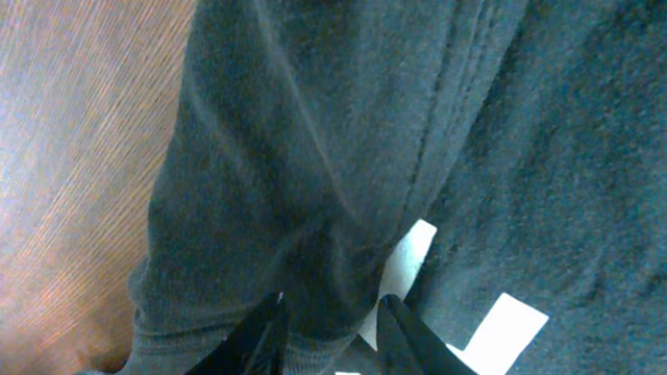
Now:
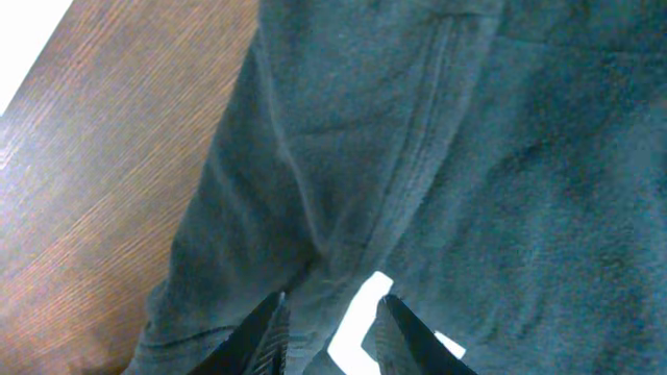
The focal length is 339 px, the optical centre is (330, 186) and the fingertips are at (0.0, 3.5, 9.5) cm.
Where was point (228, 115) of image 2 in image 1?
[200, 23]
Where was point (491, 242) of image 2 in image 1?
[592, 152]
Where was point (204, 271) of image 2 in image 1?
[195, 240]
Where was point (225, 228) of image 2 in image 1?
[216, 181]
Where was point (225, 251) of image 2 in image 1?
[221, 212]
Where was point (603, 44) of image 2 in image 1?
out of view
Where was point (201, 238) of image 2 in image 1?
[186, 198]
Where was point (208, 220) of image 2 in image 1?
[194, 172]
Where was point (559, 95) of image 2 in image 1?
out of view
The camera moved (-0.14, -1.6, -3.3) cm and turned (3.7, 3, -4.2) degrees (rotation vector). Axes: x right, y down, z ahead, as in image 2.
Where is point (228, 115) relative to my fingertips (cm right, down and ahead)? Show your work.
Match in image 1: (200, 23)
Lens distortion: small
Without the rotation = (200, 23) rotated by (-3.7, -3, 4.2) degrees = (195, 37)
Disparity in y = 37 − 115 = -78 px
Pixels from centre = 37 − 186 = -149 px
Depth = (focal length × move down − pixels from centre × move ahead) / disparity = (339 × (-1.6) − (-149) × (-3.3)) / (-78) = (-542.4 − 491.7) / (-78) = -1034.1 / (-78) = 13.3 cm
Right of the camera = (x − centre x) × depth / focal length = (228 − 330) × 13.3 / 339 = -4.0 cm
Down from the camera = (y − centre y) × depth / focal length = (115 − 186) × 13.3 / 339 = -2.8 cm
Offset = (right, down, depth) − fingertips = (-4.0, -2.8, 13.3) − (0.0, 3.5, 9.5) = (-4.0, -6.3, 3.8) cm
If I closed now, would that point be between the fingertips? no
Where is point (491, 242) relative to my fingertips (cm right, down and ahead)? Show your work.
Match in image 1: (592, 152)
Lens distortion: small
Without the rotation = (592, 152) rotated by (-3.7, -3, 4.2) degrees = (565, 193)
Disparity in x = 565 − 491 = 74 px
Pixels from centre = 565 − 330 = 235 px
Depth = (focal length × move right − pixels from centre × move ahead) / disparity = (339 × (-0.14) − 235 × (-3.3)) / 74 = (-47.46 − (-775.5)) / 74 = 728.04 / 74 = 9.8 cm
Right of the camera = (x − centre x) × depth / focal length = (491 − 330) × 9.8 / 339 = 4.7 cm
Down from the camera = (y − centre y) × depth / focal length = (242 − 186) × 9.8 / 339 = 1.6 cm
Offset = (right, down, depth) − fingertips = (4.7, 1.6, 9.8) − (0.0, 3.5, 9.5) = (4.7, -1.9, 0.3) cm
If I closed now, would that point be between the fingertips? maybe
